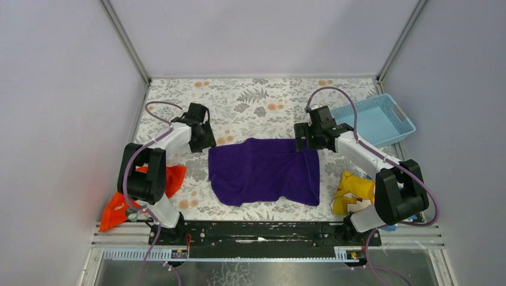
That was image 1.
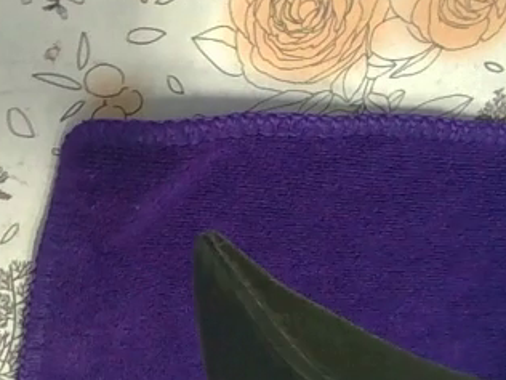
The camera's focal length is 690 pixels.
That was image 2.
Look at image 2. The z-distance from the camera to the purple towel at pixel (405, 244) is 219 mm.
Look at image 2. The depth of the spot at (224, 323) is 114 mm.
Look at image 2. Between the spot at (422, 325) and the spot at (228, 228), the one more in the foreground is the spot at (228, 228).
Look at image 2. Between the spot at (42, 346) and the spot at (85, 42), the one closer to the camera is the spot at (85, 42).
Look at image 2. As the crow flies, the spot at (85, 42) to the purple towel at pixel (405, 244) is 116 mm.
